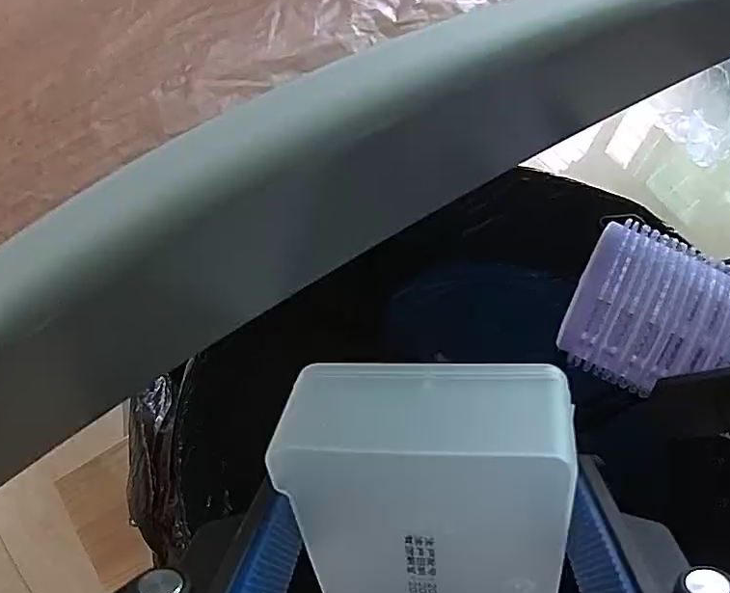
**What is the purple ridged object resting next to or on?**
The black plastic bag

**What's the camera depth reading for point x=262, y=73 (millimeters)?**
99 mm

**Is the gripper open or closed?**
The gripper is partly open, with its jaws held apart around an object.

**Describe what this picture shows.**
A gripper with blue pads holds a translucent pale plastic box with printed text over a black plastic bag, with a purple ridged object to the right and a curved grey-green edge across the top.

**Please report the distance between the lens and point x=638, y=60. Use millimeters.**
102 mm

